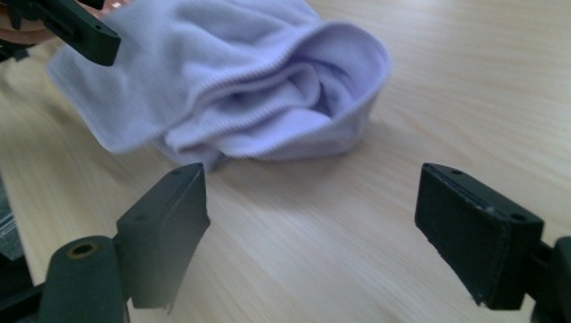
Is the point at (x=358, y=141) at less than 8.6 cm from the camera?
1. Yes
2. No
2.
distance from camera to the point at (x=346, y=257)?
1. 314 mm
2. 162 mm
2.
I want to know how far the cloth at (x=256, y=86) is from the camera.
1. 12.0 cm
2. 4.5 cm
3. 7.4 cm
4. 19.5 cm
4.
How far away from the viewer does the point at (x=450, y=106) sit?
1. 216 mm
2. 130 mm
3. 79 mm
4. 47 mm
1.
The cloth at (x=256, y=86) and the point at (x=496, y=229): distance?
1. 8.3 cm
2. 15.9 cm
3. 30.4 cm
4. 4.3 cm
2.
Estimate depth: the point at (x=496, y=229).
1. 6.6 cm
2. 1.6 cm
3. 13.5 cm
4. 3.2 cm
1.
